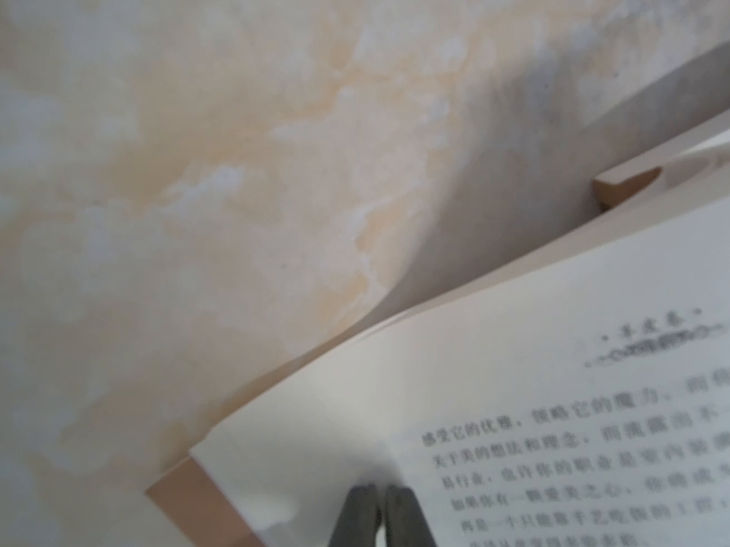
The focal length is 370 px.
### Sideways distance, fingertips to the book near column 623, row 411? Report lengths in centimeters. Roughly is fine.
Roughly 5 cm to the right.

